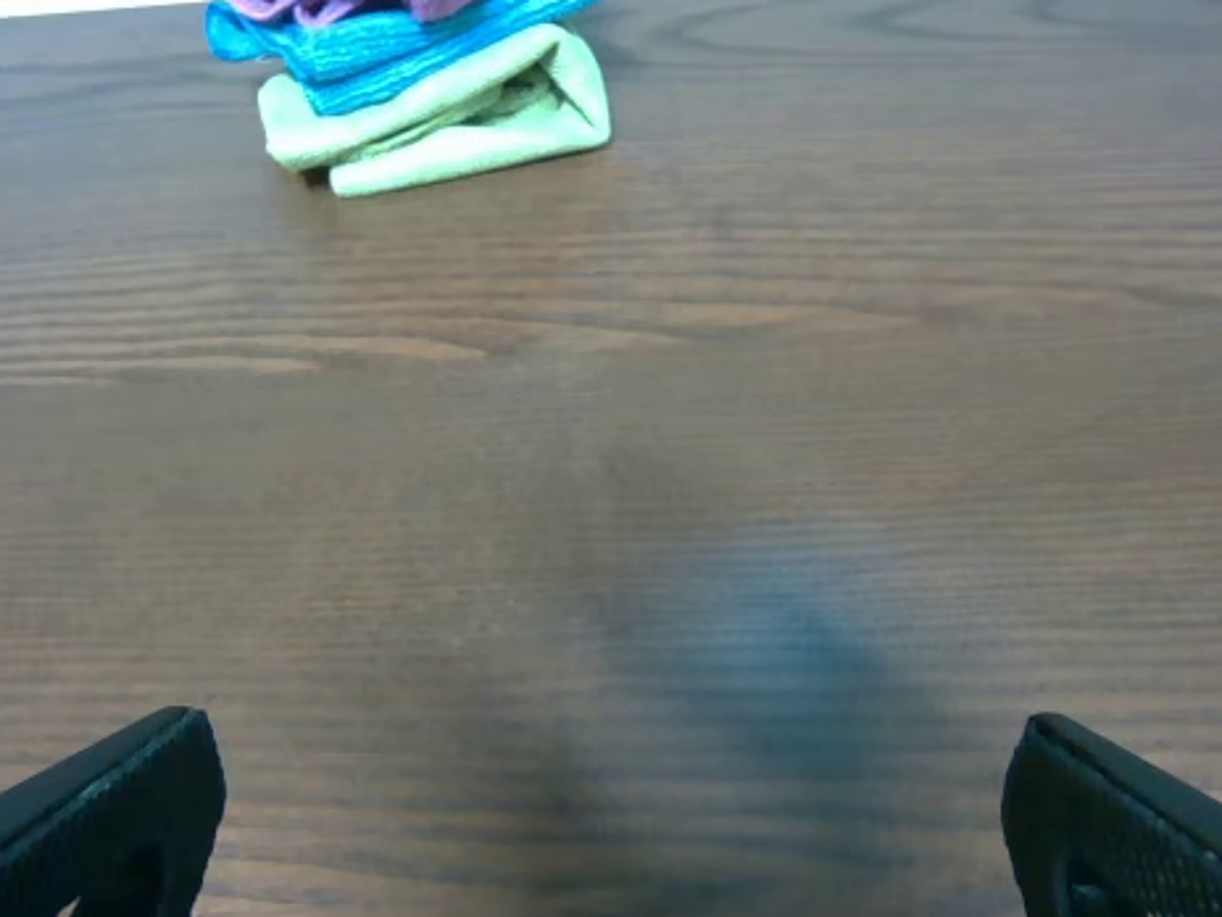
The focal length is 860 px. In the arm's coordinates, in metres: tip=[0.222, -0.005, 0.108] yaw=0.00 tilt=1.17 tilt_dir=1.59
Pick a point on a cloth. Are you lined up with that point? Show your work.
Cloth: pixel (506, 109)
Spot straight below the gripper: below the picture
Error right in the picture ~ -0.050 m
Error up in the picture ~ 0.337 m
Picture right, in the arm's axes = (cos(yaw), sin(yaw)) = (cos(0.00), sin(0.00)) = (1.000, 0.000)
Picture up, in the arm's axes = (-sin(yaw), cos(yaw)) = (0.000, 1.000)
Move = error right * picture right + error up * picture up = -0.050 * (1.000, 0.000) + 0.337 * (0.000, 1.000) = (-0.050, 0.337) m
Goal = tip + move = (0.222, -0.005) + (-0.050, 0.337) = (0.172, 0.332) m
Length of the move = sqrt((-0.050)**2 + 0.337**2) = 0.341 m
Lined up (within 0.02 m)? 0.341 >= 0.02, so no
